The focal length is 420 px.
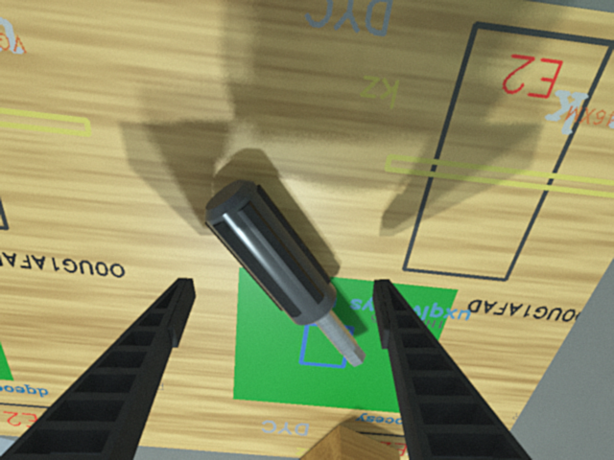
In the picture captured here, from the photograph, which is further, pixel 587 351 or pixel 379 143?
pixel 587 351

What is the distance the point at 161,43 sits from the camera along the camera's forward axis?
0.146 m

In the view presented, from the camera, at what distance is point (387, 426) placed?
0.254 metres

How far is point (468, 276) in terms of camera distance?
0.196 metres

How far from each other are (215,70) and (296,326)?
0.416 ft

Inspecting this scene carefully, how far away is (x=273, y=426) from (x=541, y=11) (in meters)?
0.246

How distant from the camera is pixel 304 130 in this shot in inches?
6.35

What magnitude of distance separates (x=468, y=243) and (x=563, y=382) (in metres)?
0.116

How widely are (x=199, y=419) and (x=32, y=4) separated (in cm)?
22.2

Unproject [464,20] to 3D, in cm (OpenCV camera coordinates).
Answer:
(5.3, -7.1, 14.1)

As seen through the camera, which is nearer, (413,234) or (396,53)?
(396,53)

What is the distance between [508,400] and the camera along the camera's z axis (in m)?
0.241

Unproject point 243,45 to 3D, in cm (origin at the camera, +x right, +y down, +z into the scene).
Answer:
(-2.2, -6.5, 14.6)

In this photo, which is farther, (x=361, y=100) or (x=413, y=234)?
(x=413, y=234)

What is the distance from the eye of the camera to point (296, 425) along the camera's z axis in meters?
0.255

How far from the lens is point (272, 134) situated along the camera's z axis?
16.2 cm

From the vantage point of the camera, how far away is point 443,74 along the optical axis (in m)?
0.150

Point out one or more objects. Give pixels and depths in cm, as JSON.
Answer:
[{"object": "screwdriver", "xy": [278, 260], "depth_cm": 16.3}]
